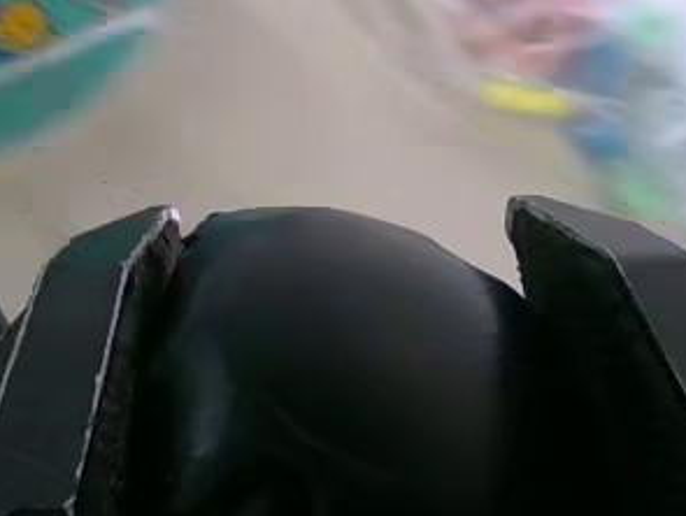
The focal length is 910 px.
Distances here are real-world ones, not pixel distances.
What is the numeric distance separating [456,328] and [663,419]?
17mm

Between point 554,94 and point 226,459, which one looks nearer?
point 226,459

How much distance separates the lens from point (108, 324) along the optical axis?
0.228 ft

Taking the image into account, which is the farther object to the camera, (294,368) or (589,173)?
(589,173)

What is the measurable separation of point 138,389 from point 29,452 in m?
0.015

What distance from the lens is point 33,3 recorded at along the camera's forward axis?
184 mm

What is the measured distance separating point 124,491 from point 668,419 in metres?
0.039

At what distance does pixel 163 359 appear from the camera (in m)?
0.075

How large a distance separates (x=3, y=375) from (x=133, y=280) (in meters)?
0.015

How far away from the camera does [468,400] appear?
0.072 m

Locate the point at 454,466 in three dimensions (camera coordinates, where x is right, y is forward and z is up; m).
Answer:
(0.008, 0.069, -0.015)

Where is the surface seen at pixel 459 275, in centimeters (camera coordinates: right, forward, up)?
(1.0, 8.4, -0.1)

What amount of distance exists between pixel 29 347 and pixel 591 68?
470 mm

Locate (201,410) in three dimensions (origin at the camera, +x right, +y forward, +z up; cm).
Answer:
(-1.1, 7.0, -1.1)

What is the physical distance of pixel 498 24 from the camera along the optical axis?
486 mm

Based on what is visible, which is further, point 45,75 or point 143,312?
point 45,75

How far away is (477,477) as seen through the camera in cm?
6.9

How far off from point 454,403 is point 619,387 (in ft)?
0.043

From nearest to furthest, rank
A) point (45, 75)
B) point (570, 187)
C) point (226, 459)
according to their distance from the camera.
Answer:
1. point (226, 459)
2. point (45, 75)
3. point (570, 187)

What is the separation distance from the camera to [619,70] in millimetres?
501

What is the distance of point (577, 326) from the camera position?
3.18 inches

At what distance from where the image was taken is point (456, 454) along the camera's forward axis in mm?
69

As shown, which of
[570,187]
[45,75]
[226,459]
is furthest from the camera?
[570,187]
